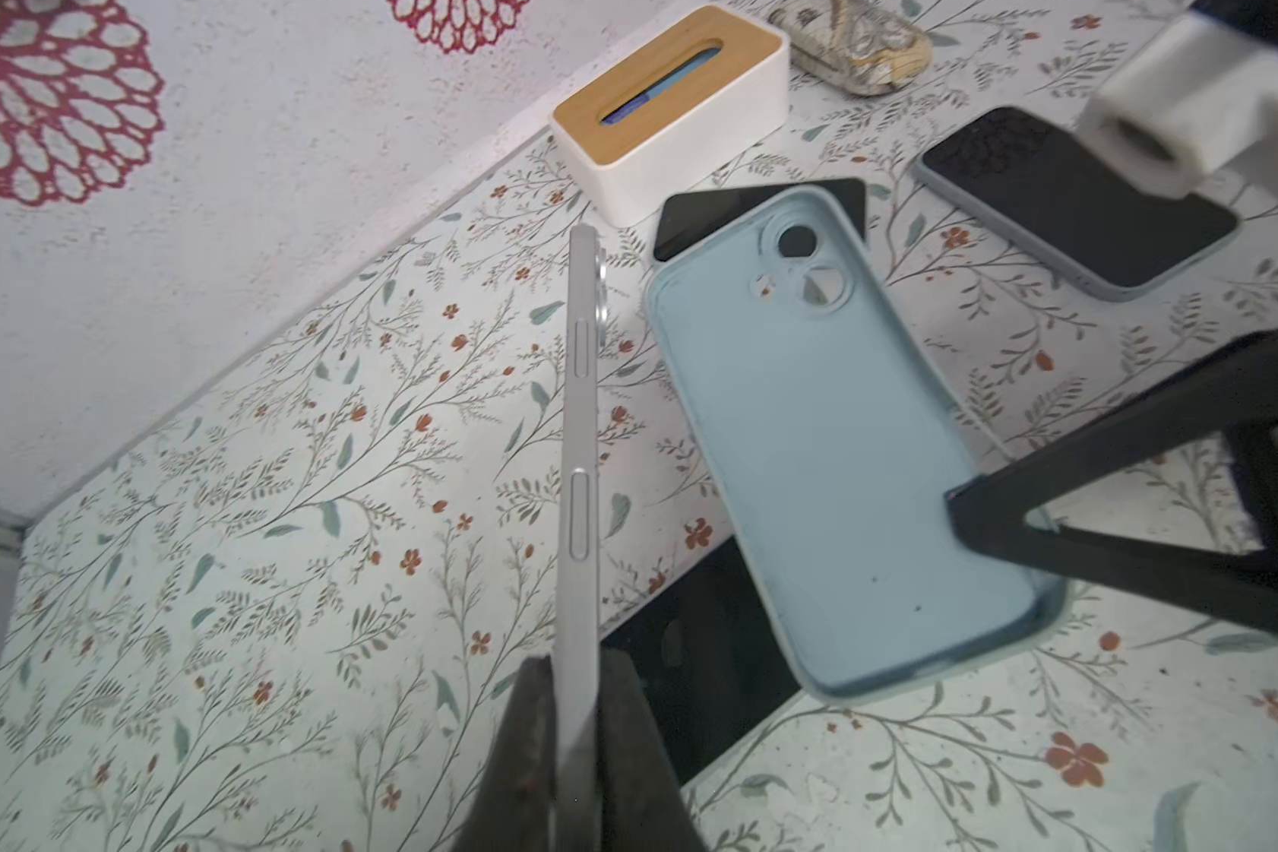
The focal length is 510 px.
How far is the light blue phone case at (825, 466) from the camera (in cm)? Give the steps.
True span ≈ 7.9 cm
Edges: (734, 522), (949, 392)
Span in the image = √((949 − 734)² + (522 − 392)²) = 251 px
Depth = focal length × true span ÷ span in the image = 510 × 7.9 ÷ 251 = 16.1 cm
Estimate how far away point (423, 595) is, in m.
0.340
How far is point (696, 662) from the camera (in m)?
0.258
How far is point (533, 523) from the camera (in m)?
0.336
